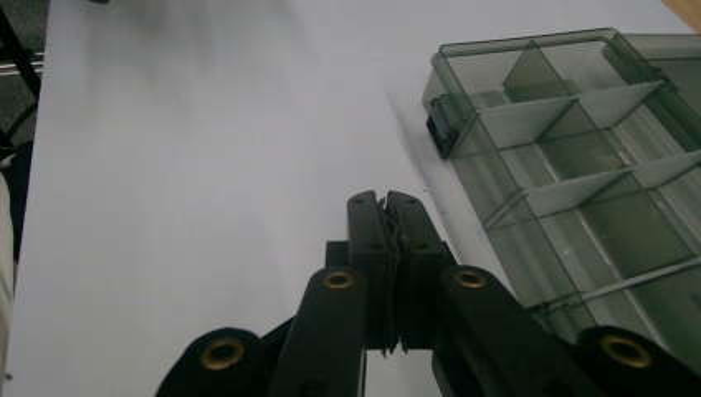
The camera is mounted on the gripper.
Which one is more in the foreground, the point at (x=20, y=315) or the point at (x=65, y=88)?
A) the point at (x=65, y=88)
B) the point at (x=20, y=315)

B

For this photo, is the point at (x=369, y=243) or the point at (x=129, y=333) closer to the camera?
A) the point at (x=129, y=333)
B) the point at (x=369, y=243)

B

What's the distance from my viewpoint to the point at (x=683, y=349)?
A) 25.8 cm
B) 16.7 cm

B

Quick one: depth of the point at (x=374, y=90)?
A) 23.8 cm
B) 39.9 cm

A

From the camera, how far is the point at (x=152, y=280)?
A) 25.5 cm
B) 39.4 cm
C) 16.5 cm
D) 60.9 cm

C

